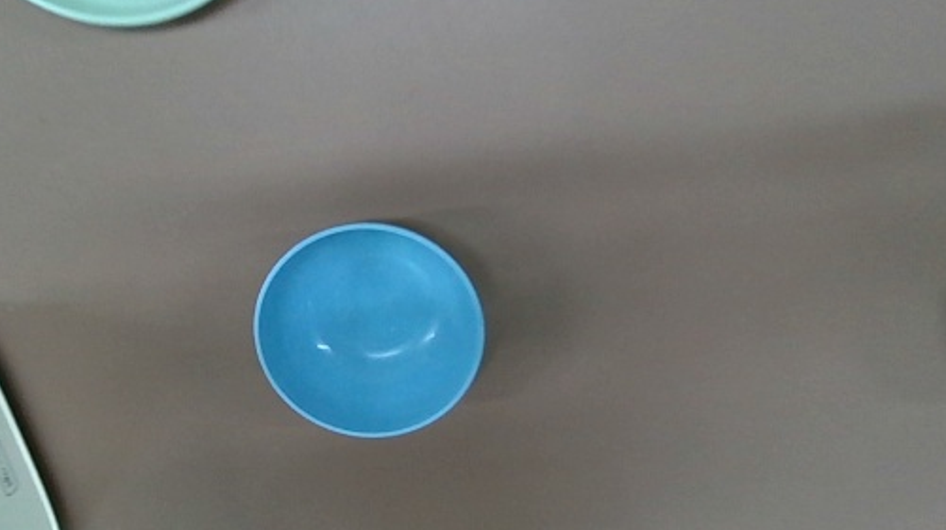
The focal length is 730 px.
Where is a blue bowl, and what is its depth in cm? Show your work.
Position in the image: (369, 327)
Edges: (261, 366), (476, 295)
Size in pixels = sqrt((476 - 261)^2 + (366 - 295)^2) = 226 px
True size: about 13.5 cm
Distance from the camera = focal length * true size / size in pixels = 730 * 13.5 / 226 = 43.6 cm
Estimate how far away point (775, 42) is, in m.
0.425
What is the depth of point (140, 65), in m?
0.427
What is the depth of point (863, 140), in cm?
44.4
